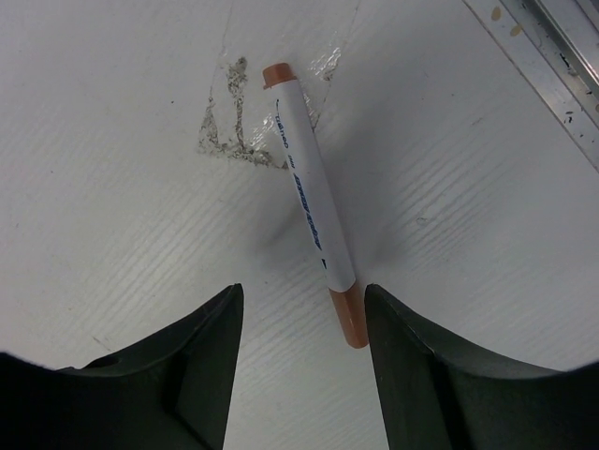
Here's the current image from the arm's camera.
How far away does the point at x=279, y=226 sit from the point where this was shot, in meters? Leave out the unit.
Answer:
0.164
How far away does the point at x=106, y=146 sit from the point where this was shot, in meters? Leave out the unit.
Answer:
0.158
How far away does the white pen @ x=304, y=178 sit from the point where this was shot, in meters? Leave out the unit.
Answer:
0.148
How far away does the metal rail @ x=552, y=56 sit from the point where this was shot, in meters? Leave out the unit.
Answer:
0.137
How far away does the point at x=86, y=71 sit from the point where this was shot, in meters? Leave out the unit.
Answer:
0.149
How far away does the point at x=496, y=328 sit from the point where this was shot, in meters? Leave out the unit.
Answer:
0.171
